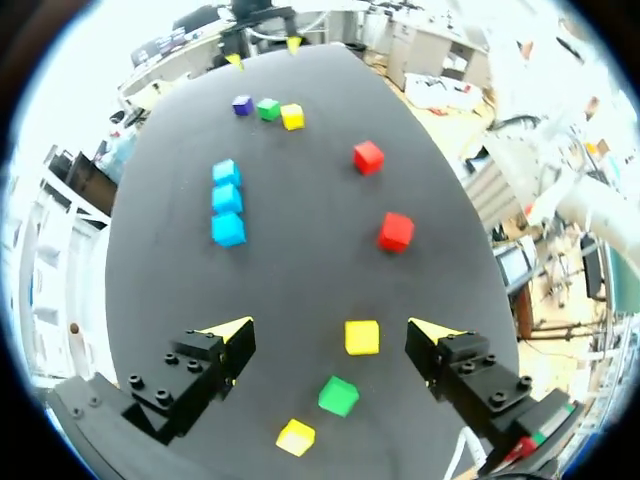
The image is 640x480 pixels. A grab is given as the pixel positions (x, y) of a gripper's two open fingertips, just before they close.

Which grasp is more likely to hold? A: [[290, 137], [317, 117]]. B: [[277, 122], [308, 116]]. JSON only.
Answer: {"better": "B", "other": "slips"}

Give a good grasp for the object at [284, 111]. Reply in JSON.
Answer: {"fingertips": [[278, 123], [308, 117]]}

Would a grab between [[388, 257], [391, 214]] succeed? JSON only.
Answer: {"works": true}

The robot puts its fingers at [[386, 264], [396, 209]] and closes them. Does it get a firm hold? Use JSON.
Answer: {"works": true}

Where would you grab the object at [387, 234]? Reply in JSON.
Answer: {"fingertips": [[371, 229], [413, 241]]}

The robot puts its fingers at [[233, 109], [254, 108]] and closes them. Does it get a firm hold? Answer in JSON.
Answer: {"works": true}

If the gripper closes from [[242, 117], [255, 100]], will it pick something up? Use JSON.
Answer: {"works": true}

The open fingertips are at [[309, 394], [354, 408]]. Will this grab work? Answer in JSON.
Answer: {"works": true}

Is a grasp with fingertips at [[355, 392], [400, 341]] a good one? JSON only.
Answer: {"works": false, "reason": "finger_hits_object"}

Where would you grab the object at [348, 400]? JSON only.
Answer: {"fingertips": [[316, 382], [359, 402]]}

